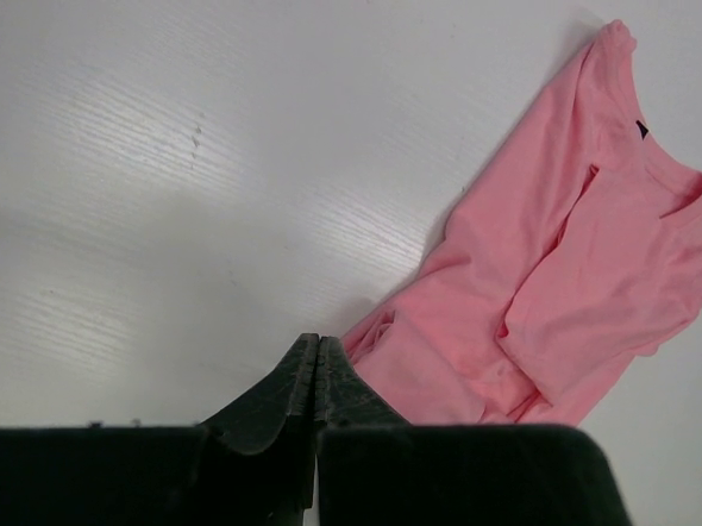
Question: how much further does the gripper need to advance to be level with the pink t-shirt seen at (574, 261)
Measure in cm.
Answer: Around 16.1 cm.

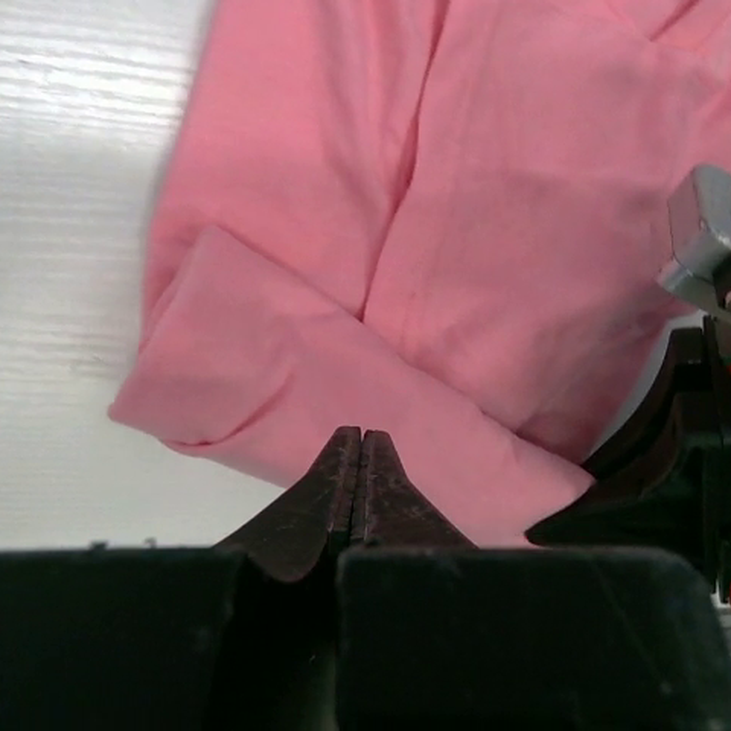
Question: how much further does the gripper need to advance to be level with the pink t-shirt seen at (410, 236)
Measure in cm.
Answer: Around 10.5 cm.

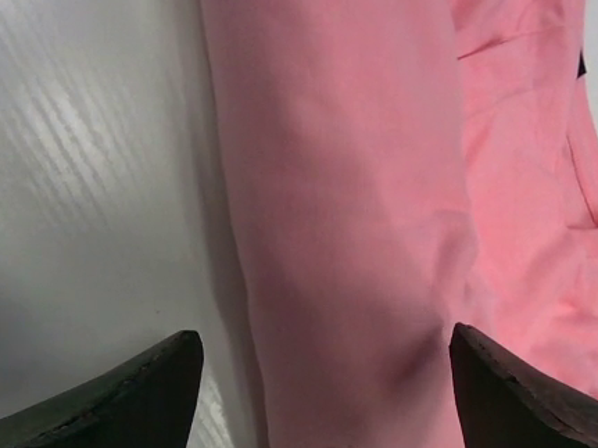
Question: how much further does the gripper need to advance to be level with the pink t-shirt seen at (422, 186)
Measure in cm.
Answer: Around 3.9 cm.

